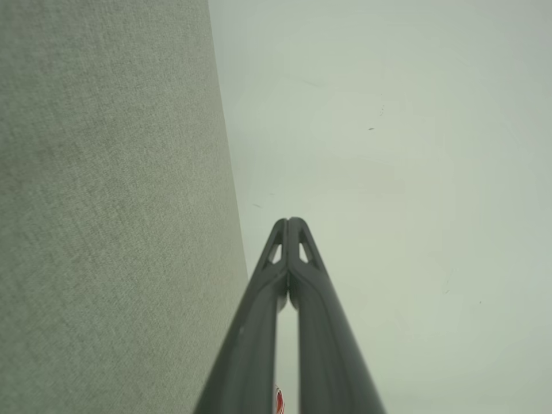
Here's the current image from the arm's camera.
### How far away from the viewer does pixel (4,128) sit?
0.126 meters

### Tell me the distance between the camera and pixel (132,377).
0.205 meters

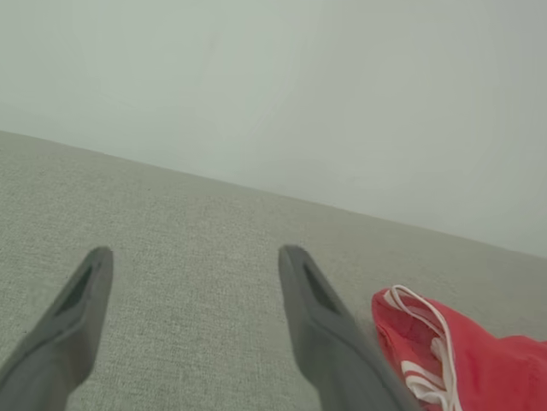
### How far away from the viewer does pixel (384,92) sit?
0.641 meters

### Tell me the distance between the camera and pixel (355,402).
0.069 meters

